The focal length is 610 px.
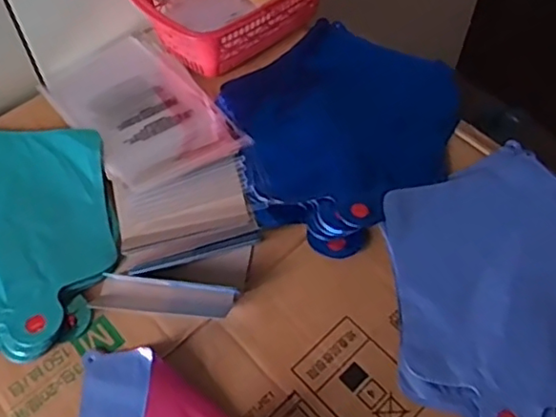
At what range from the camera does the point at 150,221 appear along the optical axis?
0.555 m

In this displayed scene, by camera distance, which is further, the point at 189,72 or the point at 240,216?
the point at 189,72

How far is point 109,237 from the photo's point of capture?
0.554m

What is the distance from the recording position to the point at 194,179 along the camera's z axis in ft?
1.926

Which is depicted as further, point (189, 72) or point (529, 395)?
point (189, 72)

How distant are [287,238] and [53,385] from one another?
0.749ft

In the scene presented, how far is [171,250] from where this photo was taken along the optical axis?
20.89 inches

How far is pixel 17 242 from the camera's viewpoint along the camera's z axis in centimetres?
55.1

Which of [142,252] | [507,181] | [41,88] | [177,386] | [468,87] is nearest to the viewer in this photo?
[177,386]

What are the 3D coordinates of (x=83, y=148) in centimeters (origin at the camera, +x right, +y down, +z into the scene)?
(-19.4, -6.0, 60.7)

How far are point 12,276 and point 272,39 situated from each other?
14.27 inches

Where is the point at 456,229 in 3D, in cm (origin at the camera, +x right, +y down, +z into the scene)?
(16.3, 1.9, 56.4)

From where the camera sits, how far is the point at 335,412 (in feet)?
1.585

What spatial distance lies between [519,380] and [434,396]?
6.7cm

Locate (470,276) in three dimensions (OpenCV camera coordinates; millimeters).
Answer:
(168, 59, 541)

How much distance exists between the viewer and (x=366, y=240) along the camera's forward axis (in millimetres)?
562

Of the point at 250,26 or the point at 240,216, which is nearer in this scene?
the point at 240,216

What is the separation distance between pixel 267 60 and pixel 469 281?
0.328 meters

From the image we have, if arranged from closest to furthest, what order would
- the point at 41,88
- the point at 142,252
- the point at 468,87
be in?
1. the point at 142,252
2. the point at 41,88
3. the point at 468,87

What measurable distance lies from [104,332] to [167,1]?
0.388 metres

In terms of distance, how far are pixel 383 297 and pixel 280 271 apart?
0.092m

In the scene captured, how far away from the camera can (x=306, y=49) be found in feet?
2.289

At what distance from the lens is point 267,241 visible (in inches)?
21.89
